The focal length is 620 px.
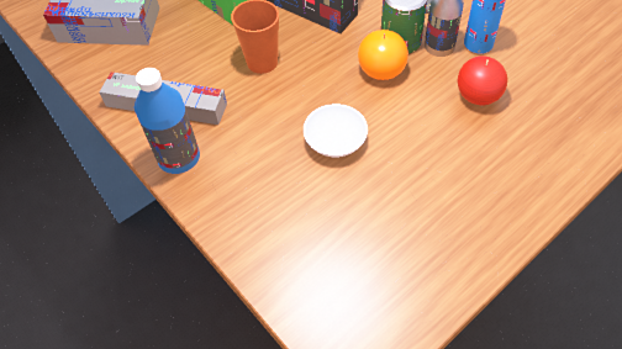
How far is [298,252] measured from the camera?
2.864 ft

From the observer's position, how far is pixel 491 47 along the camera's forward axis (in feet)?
3.466

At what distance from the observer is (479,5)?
977 millimetres

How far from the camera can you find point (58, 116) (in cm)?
154.3

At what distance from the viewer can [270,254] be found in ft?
2.865

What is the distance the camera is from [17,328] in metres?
1.811

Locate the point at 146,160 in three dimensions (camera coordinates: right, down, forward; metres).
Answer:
(-0.250, -0.022, 0.970)

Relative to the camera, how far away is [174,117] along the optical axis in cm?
85.7

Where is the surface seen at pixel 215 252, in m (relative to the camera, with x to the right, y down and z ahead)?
(-0.131, 0.107, 0.880)

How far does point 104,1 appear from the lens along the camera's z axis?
42.34 inches

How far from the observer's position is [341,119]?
98.6 cm

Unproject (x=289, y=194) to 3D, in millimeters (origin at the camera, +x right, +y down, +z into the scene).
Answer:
(-31, 29, 925)
